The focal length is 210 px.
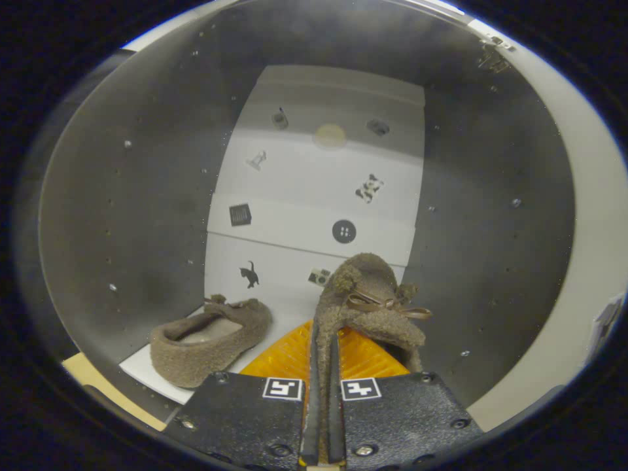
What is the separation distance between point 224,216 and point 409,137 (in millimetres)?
349

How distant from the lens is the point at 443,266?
218 mm

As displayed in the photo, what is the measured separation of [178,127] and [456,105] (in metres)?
0.37

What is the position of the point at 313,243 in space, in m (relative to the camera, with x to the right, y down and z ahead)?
(-0.002, 0.013, 0.315)

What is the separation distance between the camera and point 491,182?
0.14 m

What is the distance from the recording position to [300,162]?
31.2 centimetres

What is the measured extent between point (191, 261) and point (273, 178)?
0.637ft

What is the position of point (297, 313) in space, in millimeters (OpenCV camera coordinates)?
(-28, 144, 320)

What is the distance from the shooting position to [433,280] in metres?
0.23

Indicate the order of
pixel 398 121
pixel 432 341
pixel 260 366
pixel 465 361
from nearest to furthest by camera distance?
pixel 260 366 → pixel 465 361 → pixel 432 341 → pixel 398 121

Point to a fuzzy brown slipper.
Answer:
[368,294]

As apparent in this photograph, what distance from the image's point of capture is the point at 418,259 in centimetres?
28.2

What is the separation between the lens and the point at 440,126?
0.805 feet

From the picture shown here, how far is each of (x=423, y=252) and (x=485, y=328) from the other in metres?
0.17

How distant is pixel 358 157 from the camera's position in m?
0.31

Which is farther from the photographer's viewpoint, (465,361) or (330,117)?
(330,117)

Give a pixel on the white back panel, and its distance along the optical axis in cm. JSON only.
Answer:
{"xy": [315, 190], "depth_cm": 31.2}

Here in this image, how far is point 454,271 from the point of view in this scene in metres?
0.19

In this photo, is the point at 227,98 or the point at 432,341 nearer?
the point at 432,341
